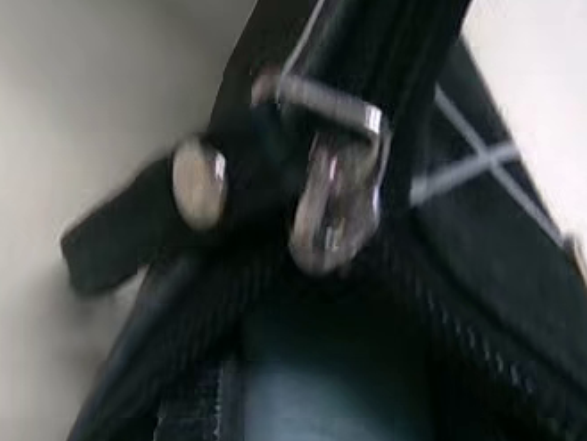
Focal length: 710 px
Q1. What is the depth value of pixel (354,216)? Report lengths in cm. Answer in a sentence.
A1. It's roughly 6.5 centimeters from the lens.

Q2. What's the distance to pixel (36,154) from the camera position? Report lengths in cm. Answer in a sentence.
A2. I'd say 12.2 centimeters.

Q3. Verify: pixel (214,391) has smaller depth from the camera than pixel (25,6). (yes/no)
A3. Yes

